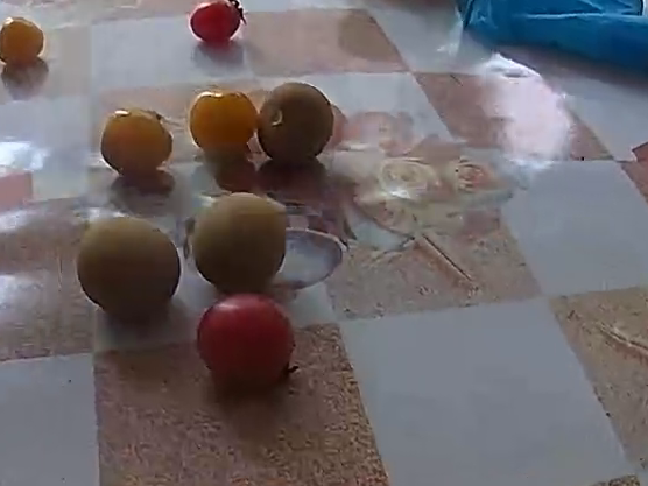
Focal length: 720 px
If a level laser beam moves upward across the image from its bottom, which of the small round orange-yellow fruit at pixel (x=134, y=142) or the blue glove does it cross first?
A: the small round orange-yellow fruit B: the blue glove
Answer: A: the small round orange-yellow fruit
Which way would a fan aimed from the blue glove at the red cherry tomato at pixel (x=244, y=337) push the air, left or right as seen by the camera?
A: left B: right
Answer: A: left
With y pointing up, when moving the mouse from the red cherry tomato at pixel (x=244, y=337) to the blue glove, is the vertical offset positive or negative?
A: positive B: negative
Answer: A: positive
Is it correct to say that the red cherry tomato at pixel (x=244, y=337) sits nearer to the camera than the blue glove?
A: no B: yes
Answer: B: yes
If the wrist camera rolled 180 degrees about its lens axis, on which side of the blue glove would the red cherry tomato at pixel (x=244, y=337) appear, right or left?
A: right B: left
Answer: A: right
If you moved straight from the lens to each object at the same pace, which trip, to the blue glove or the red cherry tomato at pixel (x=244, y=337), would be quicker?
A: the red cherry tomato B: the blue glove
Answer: A: the red cherry tomato
